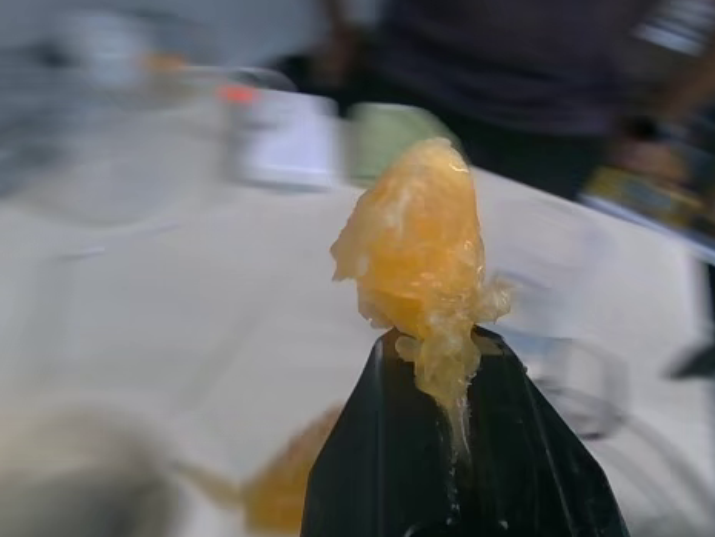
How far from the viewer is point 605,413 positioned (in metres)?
0.47

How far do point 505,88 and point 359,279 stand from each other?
89.5cm

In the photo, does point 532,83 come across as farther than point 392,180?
Yes

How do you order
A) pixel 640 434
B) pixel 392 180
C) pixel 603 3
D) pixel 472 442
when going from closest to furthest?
pixel 472 442
pixel 392 180
pixel 640 434
pixel 603 3

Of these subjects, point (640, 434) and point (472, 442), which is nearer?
point (472, 442)

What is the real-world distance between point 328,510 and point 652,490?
1.432ft

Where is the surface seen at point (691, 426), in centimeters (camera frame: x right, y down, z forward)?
(26.7, 12.8, 47.6)

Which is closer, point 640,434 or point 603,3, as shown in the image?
point 640,434

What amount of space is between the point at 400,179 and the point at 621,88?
94.1 cm

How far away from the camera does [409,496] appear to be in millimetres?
62

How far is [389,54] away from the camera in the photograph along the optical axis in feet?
3.18

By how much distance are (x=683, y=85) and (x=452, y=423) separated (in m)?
1.00

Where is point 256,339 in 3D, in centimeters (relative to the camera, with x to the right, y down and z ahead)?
(-7.8, 5.4, 46.3)

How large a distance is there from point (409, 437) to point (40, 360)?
408mm

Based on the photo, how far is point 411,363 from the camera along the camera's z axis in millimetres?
80

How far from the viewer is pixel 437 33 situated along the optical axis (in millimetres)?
911

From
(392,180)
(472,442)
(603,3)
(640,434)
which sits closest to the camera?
(472,442)

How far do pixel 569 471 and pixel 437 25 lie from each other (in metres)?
0.93

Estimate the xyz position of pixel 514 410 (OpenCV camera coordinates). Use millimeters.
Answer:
(18, 17, 71)

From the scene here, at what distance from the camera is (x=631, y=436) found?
45.5 centimetres

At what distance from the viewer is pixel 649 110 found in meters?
0.93

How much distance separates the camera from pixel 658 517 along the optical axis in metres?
0.40

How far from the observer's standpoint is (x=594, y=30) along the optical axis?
87.3cm
